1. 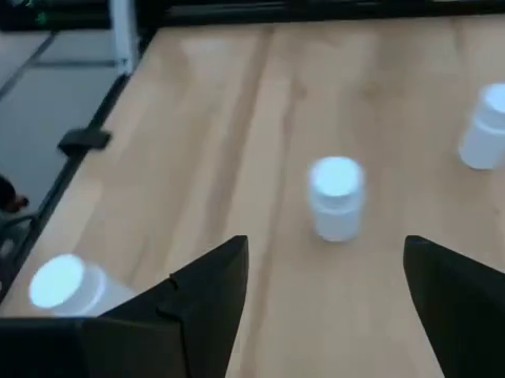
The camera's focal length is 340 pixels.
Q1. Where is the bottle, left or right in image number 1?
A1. right

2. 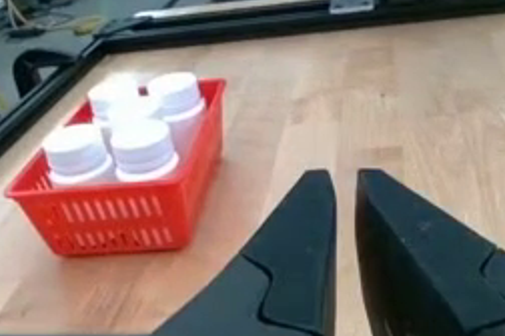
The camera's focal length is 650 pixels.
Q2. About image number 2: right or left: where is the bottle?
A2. left

